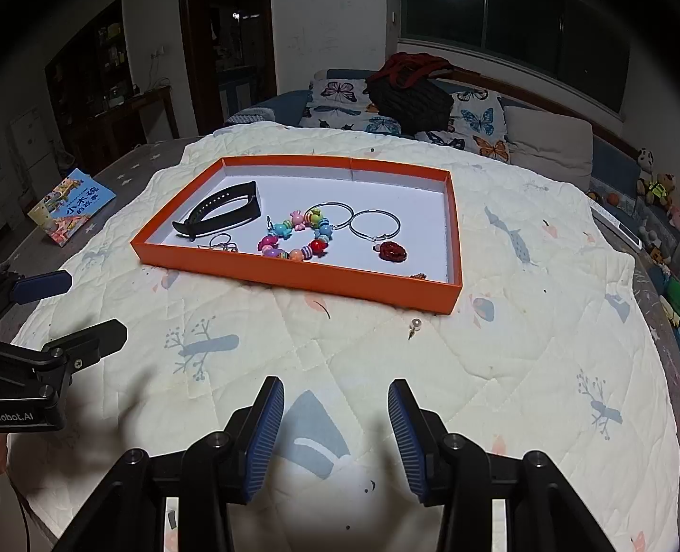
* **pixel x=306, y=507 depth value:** 10.9 cm
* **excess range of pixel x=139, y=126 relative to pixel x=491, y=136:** 84.8 cm
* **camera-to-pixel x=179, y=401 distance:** 14.9 cm
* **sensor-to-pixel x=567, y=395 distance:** 14.5 cm
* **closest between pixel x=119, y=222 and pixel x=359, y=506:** pixel x=359, y=506
